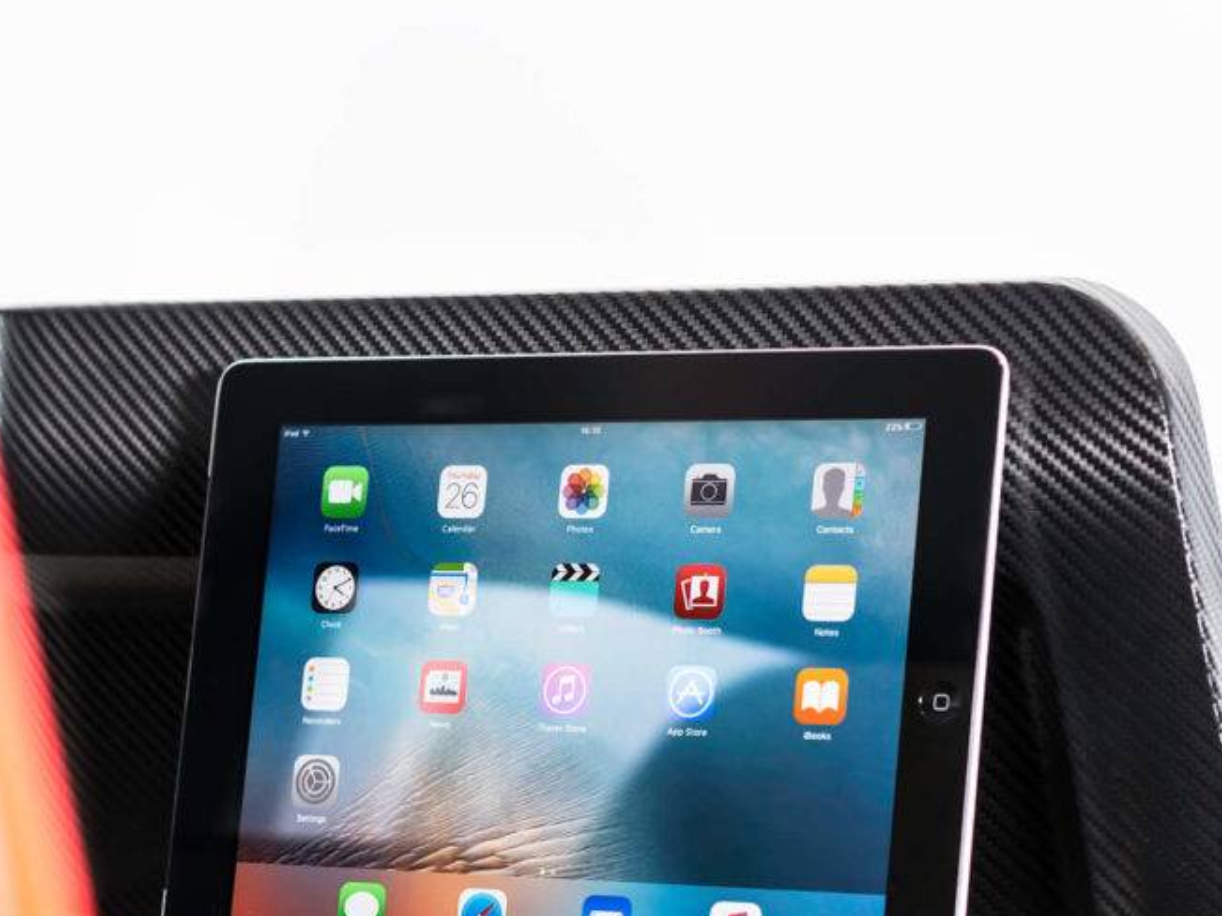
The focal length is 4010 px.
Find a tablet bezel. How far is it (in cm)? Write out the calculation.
Pixel: (611, 395)
Endpoints: (181, 744), (984, 646)
Apparent size = sqrt((984 - 181)^2 + (744 - 646)^2) = 809 px
Physical size: about 23.0 cm
Distance from the camera = focal length * physical size / apparent size = 4010 * 23.0 / 809 = 114.0 cm
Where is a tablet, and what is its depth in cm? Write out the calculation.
Pixel: (590, 697)
Endpoints: (184, 755), (978, 641)
Apparent size = sqrt((978 - 184)^2 + (755 - 641)^2) = 802 px
Physical size: about 23.0 cm
Distance from the camera = focal length * physical size / apparent size = 4010 * 23.0 / 802 = 115.0 cm
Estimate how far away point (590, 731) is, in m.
1.144
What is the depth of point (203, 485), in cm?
123.0
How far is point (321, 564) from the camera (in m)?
1.189
